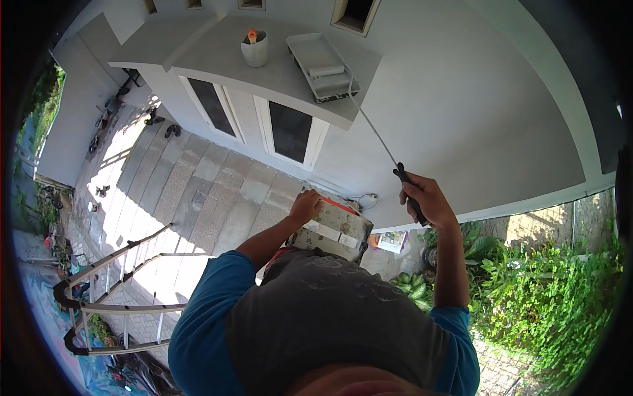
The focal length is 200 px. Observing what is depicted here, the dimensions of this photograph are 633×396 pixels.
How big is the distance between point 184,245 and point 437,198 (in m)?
2.93

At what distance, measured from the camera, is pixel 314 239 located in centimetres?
73.5

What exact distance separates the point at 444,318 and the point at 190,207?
300.7 centimetres

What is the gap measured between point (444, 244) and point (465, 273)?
0.10 m

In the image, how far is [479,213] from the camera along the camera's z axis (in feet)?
2.79

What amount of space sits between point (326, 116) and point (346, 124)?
0.07m

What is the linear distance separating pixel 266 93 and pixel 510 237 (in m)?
2.93

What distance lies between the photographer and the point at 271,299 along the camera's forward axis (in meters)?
0.23

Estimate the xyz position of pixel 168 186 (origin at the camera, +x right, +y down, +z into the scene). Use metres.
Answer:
(-2.239, -0.145, 2.328)

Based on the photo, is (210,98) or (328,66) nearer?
(328,66)

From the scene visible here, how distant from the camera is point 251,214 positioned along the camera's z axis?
2.56m

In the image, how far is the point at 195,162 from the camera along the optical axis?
2.54m

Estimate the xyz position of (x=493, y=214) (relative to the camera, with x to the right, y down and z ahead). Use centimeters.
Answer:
(99.7, 10.6, 85.9)

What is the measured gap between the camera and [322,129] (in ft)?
4.81

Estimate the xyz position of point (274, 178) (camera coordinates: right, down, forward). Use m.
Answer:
(-0.621, -0.237, 2.618)

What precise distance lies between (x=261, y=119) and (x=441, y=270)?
1.67 metres

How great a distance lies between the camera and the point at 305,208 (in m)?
0.68

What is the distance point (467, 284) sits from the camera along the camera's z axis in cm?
33.9

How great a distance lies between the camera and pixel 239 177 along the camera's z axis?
2.60m
